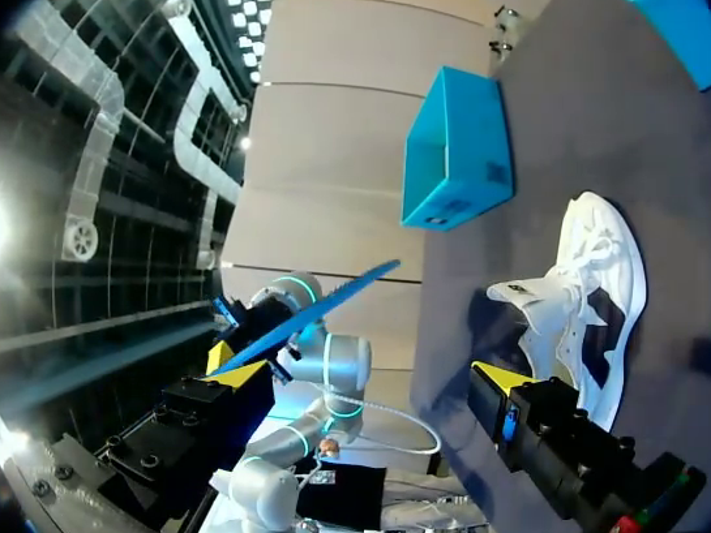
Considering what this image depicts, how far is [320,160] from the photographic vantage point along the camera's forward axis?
1885 millimetres

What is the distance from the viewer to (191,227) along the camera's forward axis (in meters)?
4.962

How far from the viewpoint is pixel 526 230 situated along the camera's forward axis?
1.330ft

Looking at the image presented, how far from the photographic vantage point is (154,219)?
372.2cm

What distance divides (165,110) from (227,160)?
2.338 meters

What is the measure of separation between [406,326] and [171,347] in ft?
14.949

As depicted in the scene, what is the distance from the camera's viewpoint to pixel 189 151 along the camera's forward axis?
4.027 m

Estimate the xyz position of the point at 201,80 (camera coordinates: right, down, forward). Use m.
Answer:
(-2.745, -3.227, 3.408)

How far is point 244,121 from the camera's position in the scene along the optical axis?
5101 millimetres

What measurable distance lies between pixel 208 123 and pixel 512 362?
5.844 metres

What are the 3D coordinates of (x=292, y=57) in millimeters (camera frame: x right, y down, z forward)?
(-506, -1590, 1618)

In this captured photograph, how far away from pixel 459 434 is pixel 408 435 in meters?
1.761

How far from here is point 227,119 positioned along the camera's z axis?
15.704 feet

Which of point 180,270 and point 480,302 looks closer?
point 480,302

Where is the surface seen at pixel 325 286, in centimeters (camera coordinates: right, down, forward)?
(-19.4, 12.6, 176.2)

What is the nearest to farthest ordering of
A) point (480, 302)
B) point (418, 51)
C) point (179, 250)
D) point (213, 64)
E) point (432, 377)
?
1. point (480, 302)
2. point (432, 377)
3. point (418, 51)
4. point (213, 64)
5. point (179, 250)

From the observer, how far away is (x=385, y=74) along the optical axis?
1687 millimetres

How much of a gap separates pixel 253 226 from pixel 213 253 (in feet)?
15.708

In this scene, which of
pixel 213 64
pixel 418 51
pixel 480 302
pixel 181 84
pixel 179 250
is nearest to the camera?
pixel 480 302

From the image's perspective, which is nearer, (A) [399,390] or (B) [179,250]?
(A) [399,390]

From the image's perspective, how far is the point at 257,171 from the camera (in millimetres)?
1895

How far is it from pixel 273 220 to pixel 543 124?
68.80 inches
